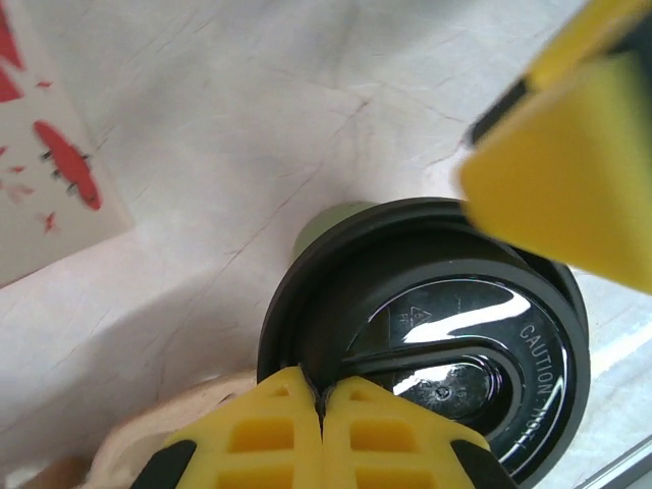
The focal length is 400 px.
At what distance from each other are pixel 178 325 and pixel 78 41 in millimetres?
138

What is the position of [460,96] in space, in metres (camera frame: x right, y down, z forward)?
(0.071, -0.076, 0.201)

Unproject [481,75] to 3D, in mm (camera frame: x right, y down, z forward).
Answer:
(81, -86, 201)

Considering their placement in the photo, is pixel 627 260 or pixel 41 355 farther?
pixel 41 355

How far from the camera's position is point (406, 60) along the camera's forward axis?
0.194m

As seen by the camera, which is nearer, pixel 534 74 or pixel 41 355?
pixel 534 74

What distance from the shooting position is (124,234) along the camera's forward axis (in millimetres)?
192

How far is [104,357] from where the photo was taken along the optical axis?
0.662ft

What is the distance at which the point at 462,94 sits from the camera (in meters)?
0.201

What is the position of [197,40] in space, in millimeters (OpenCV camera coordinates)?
(-56, -93, 180)

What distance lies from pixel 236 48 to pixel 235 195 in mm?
67

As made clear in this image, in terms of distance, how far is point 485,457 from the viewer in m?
0.059

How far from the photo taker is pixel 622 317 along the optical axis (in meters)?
0.241

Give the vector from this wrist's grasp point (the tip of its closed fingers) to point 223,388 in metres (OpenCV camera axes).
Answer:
(-0.040, 0.023, 0.070)

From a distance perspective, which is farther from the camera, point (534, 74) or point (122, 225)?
point (122, 225)

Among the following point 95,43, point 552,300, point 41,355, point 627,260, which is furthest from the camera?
point 41,355

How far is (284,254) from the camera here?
0.205m

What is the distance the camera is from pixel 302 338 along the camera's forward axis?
0.298 ft

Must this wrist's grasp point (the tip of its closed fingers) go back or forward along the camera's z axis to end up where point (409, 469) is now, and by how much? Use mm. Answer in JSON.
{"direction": "back", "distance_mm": 34}

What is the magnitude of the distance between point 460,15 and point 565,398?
17.8cm

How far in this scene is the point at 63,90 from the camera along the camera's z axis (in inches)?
6.95

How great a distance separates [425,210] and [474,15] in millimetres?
156

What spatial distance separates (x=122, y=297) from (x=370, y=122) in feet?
0.493

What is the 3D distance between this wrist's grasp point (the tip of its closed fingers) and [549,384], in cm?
5.6

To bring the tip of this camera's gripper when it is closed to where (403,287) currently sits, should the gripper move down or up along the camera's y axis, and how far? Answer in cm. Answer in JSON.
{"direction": "up", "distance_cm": 2.7}

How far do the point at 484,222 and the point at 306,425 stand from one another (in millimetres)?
51

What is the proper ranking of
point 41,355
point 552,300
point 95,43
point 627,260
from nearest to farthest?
point 627,260 < point 552,300 < point 95,43 < point 41,355
